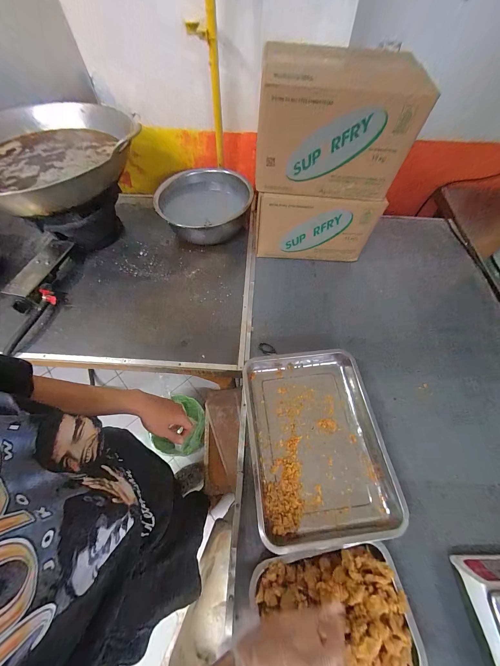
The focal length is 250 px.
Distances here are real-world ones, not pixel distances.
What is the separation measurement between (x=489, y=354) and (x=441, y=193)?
0.75 m

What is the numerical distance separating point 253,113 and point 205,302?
0.76 metres

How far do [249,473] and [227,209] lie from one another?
97.8cm

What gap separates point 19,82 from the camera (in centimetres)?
89.5

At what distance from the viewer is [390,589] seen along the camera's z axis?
42.0 centimetres

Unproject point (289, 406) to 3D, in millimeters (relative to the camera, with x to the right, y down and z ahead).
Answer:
(100, 187, 630)

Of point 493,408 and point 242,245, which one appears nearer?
point 493,408

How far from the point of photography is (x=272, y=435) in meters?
0.59

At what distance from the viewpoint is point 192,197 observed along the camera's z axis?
1.01 m

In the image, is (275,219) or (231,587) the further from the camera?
(275,219)

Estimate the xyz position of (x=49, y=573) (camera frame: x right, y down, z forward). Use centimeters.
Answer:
(-15.6, 18.7, 19.3)

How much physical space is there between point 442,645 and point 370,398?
425 mm

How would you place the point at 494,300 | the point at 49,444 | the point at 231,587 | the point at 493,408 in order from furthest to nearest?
1. the point at 494,300
2. the point at 493,408
3. the point at 231,587
4. the point at 49,444

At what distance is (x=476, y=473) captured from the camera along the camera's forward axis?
1.846ft

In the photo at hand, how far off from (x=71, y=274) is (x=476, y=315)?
1343 millimetres

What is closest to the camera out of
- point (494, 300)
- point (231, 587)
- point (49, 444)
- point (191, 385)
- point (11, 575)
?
point (11, 575)

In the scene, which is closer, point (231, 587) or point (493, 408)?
point (231, 587)

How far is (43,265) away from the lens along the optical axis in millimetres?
787

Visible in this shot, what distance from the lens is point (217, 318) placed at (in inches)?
30.26

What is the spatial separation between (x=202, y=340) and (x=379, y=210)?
0.63 m

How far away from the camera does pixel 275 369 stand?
66.7 centimetres

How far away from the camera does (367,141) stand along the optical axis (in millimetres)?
570

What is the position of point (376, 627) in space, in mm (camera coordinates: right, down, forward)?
(197, 459, 388)
